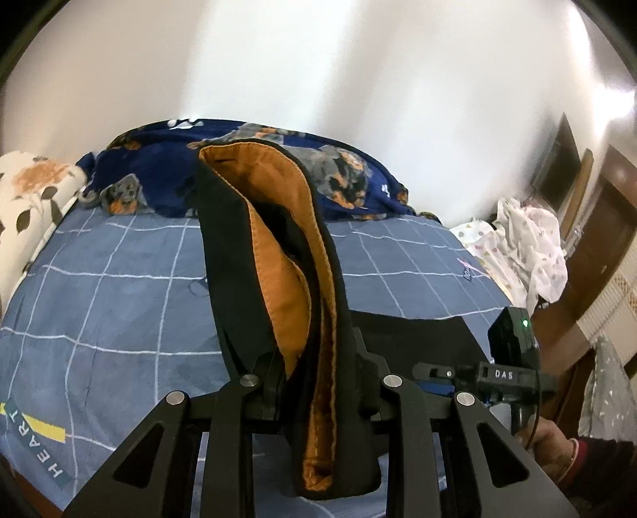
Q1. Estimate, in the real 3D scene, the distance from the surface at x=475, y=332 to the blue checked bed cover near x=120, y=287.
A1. Approximately 64.9 centimeters.

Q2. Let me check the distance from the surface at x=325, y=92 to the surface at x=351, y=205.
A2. Best guess: 32.1 centimeters.

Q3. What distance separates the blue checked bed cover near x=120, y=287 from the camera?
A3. Close to 27.0 centimeters.

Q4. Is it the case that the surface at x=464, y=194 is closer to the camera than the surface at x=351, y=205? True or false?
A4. False

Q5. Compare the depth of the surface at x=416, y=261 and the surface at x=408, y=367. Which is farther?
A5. The surface at x=416, y=261 is the more distant one.

